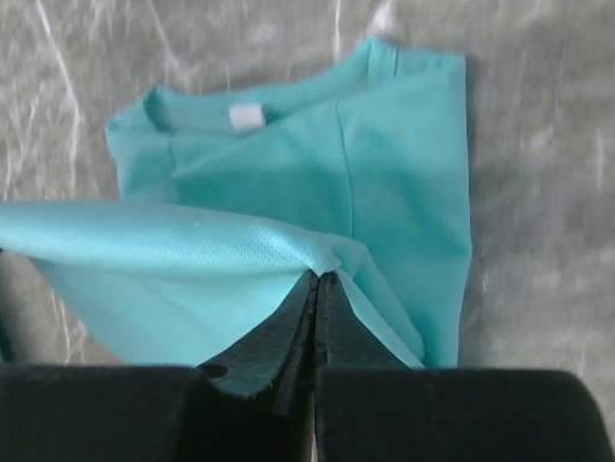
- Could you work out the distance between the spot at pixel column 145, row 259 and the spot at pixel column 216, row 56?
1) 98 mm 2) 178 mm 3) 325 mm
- 2) 178 mm
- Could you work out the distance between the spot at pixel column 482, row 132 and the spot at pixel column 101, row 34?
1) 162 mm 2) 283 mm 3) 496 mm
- 2) 283 mm
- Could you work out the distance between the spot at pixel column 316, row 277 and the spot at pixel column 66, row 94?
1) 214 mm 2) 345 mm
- 2) 345 mm
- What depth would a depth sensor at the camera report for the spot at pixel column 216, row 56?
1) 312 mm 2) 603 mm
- 1) 312 mm
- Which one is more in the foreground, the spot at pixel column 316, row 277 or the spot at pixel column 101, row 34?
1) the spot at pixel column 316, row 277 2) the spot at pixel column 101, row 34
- 1) the spot at pixel column 316, row 277
